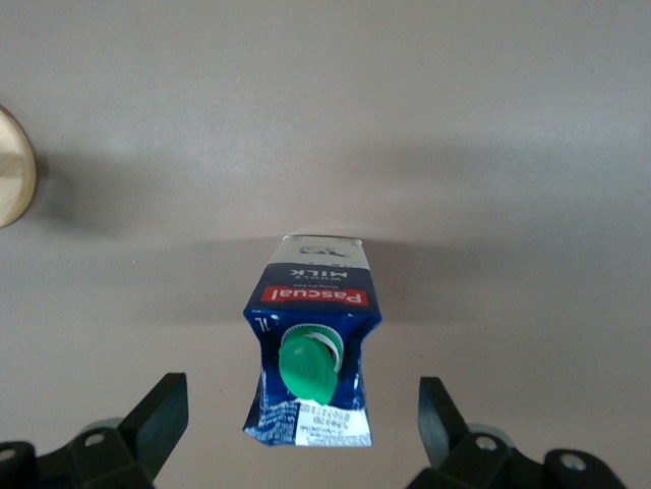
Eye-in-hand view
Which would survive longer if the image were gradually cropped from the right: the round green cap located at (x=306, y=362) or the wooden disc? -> the wooden disc
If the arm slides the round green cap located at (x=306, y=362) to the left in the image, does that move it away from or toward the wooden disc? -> toward
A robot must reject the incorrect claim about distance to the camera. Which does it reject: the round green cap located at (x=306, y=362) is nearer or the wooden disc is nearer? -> the wooden disc is nearer
